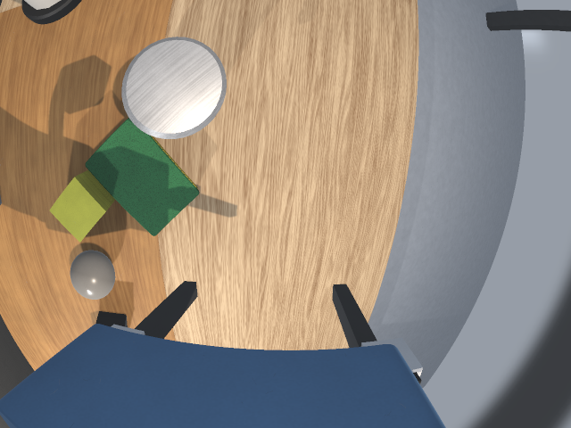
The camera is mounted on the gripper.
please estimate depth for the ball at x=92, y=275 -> The ball at x=92, y=275 sits about 19.8 cm away.
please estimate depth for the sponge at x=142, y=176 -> The sponge at x=142, y=176 sits about 21.8 cm away.
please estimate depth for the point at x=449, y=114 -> The point at x=449, y=114 sits about 140.2 cm away.
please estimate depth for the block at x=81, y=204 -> The block at x=81, y=204 sits about 18.0 cm away.
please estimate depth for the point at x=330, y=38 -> The point at x=330, y=38 sits about 27.6 cm away.
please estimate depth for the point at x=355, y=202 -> The point at x=355, y=202 sits about 38.1 cm away.
